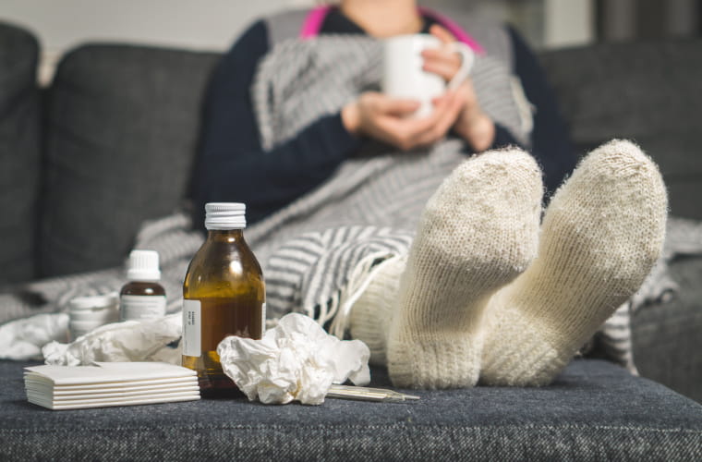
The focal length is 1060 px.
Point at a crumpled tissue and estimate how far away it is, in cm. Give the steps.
Position in the image: (293, 361)
Edges: (223, 363), (367, 361)
Size in the image = sqrt((367 - 223)**2 + (363 - 361)**2) = 144 px
Actual size ~ 13.0 cm
Distance from the camera = focal length * actual size / size in the image = 1060 * 13.0 / 144 = 95.7 cm
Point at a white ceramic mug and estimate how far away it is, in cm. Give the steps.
Position in the image: (413, 72)
Edges: (382, 69), (472, 66)
Size in the image = sqrt((472 - 382)**2 + (69 - 66)**2) = 90 px
Actual size ~ 12.3 cm
Distance from the camera = focal length * actual size / size in the image = 1060 * 12.3 / 90 = 144.9 cm
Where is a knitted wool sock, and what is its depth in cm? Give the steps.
Position in the image: (578, 266)
Edges: (501, 384), (647, 157)
Size in the image = sqrt((647 - 501)**2 + (384 - 157)**2) = 270 px
Actual size ~ 26.0 cm
Distance from the camera = focal length * actual size / size in the image = 1060 * 26.0 / 270 = 102.1 cm
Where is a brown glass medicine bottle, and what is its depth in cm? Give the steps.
Position in the image: (221, 295)
Edges: (208, 395), (232, 202)
Size in the image = sqrt((232 - 208)**2 + (395 - 202)**2) = 194 px
Actual size ~ 17.7 cm
Distance from the camera = focal length * actual size / size in the image = 1060 * 17.7 / 194 = 96.7 cm
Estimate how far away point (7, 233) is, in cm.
169.5
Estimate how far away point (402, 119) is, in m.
1.46
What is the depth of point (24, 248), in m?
1.72
